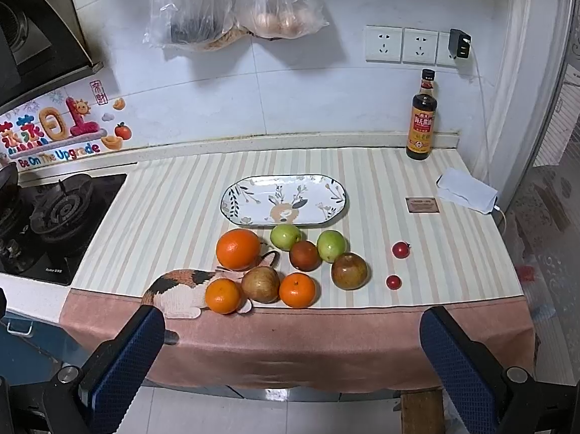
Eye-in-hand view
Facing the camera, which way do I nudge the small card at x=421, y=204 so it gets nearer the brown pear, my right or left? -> right
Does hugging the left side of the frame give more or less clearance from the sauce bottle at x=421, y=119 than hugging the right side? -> more
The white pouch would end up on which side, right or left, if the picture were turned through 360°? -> right
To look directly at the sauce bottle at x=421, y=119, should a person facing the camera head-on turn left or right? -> left
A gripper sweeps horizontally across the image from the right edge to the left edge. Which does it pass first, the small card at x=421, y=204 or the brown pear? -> the small card
